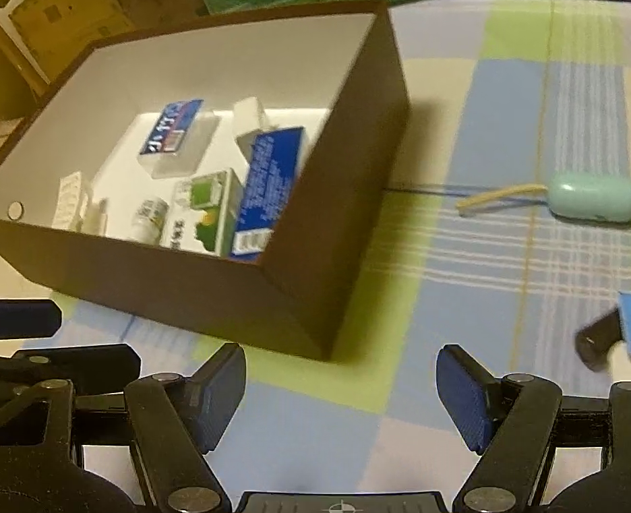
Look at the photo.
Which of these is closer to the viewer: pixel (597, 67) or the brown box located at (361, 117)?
The brown box located at (361, 117)
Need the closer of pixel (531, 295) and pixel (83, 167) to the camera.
Pixel (531, 295)
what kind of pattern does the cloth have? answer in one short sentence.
it has a plaid pattern of checks and stripes.
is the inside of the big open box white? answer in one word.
yes
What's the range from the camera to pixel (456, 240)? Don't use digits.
Thirty-five centimetres
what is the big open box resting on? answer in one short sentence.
it's resting on a surface covered with a colorful cloth.
